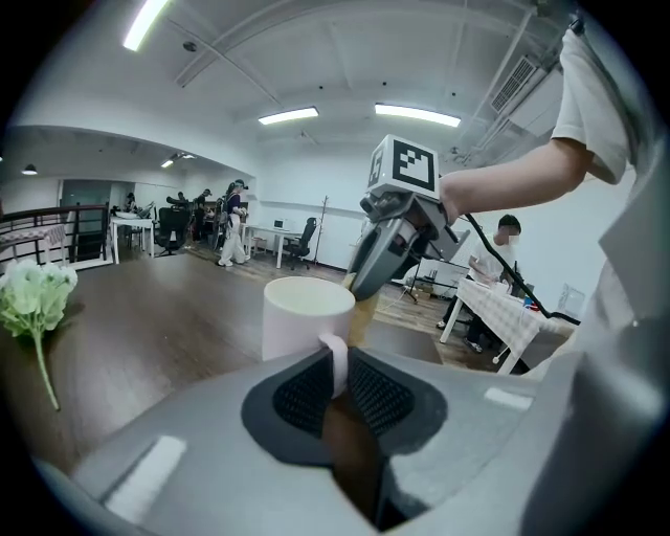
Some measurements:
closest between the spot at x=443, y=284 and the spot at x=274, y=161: spot at x=443, y=284
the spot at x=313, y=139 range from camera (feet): 10.0
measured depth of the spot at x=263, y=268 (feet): 9.3
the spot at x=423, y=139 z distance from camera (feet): 7.7
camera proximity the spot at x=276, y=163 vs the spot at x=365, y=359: spot at x=365, y=359
